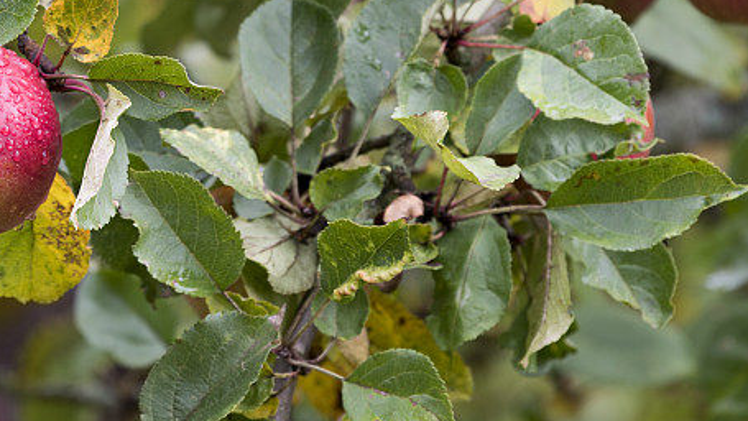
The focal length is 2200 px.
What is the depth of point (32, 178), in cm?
72.1
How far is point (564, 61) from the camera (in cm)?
75.7
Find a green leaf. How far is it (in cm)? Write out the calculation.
Pixel: (638, 199)
Opposite edges: (549, 214), (747, 188)
Apparent size = √((747 − 549)² + (214 − 188)²) = 200 px
Physical size ≈ 6.7 cm
Depth = focal length × physical size / apparent size = 2200 × 6.7 / 200 = 73.7 cm
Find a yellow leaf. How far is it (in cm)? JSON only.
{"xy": [36, 254], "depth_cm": 76.5}
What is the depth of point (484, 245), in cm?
76.7
